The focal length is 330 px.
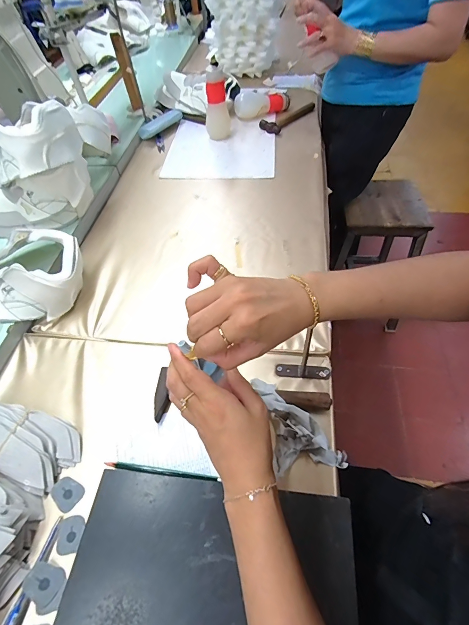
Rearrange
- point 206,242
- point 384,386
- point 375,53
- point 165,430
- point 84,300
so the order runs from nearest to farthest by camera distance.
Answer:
point 165,430
point 84,300
point 206,242
point 375,53
point 384,386

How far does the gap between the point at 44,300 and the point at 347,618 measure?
588 millimetres

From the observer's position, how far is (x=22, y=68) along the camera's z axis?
0.880 meters

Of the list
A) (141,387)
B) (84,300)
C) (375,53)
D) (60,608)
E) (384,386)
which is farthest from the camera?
(384,386)

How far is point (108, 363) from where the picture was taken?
1.784 ft

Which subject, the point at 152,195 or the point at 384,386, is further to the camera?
the point at 384,386

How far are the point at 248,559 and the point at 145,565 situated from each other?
0.157 meters

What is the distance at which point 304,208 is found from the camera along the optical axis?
2.416 feet

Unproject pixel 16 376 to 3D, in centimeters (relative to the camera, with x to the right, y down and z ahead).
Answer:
(-35.7, 10.4, 53.5)

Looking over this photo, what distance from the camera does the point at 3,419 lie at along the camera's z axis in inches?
17.65

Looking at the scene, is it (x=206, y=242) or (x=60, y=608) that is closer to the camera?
(x=60, y=608)

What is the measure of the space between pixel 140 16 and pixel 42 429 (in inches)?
71.55

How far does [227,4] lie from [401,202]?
84.8 cm

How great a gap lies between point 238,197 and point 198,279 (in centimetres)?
54.4

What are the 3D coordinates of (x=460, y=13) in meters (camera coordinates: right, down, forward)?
(0.481, -0.637, 0.695)

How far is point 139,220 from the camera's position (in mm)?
757

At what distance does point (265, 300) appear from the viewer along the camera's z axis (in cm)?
28.2

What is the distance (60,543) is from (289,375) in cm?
36.1

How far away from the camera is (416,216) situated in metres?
1.019

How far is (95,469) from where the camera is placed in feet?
1.437

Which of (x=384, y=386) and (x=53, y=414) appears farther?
(x=384, y=386)

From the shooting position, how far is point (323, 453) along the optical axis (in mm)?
425

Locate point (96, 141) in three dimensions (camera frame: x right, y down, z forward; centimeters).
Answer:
(-32.3, -40.1, 76.3)
